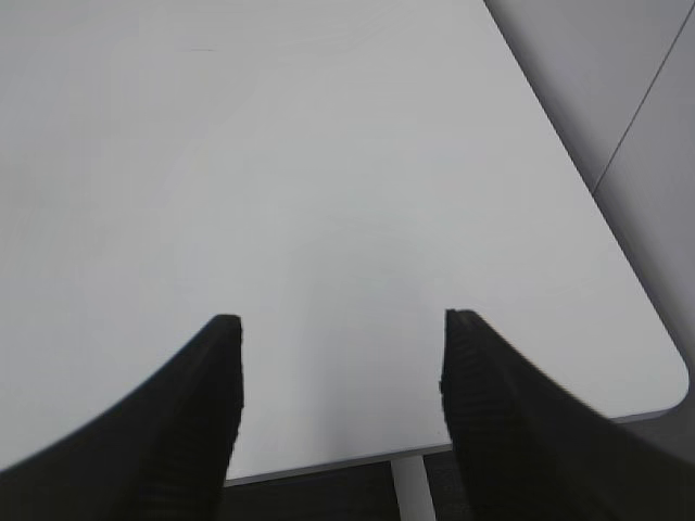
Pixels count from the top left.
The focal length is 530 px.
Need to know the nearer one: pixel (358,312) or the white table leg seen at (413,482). Pixel (358,312)
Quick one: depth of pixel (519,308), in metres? 0.394 metres
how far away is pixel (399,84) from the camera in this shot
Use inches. 21.4 inches
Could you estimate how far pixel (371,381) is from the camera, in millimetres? 361 millimetres
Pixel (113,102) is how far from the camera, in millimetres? 524 millimetres
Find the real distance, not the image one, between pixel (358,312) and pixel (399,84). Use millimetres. 264 millimetres
